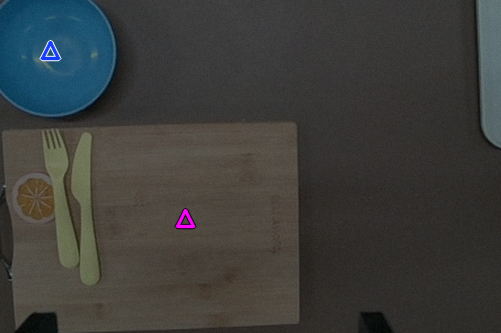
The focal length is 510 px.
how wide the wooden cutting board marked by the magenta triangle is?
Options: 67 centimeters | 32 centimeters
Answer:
32 centimeters
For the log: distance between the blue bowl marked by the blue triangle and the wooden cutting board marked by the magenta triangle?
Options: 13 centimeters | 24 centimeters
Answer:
24 centimeters
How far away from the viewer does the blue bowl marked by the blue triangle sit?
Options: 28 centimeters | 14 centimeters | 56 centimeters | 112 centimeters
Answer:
56 centimeters
